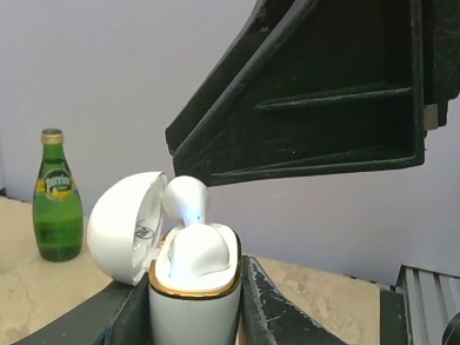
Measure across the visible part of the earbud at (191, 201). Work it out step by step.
Real size ≈ 1.4 cm
Endpoints: (164, 195), (208, 205)
Size in pixels = √((208 - 164)² + (205 - 195)²) = 45 px
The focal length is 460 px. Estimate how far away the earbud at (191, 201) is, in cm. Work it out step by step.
Distance from the camera = focal length · real size / size in pixels = 460 · 1.4 / 45 = 14.3 cm
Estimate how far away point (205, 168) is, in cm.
15.4
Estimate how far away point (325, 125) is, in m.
0.15
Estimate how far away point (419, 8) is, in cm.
13.1
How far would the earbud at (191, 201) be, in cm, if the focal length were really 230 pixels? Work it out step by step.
Distance from the camera = focal length · real size / size in pixels = 230 · 1.4 / 45 = 7.2 cm
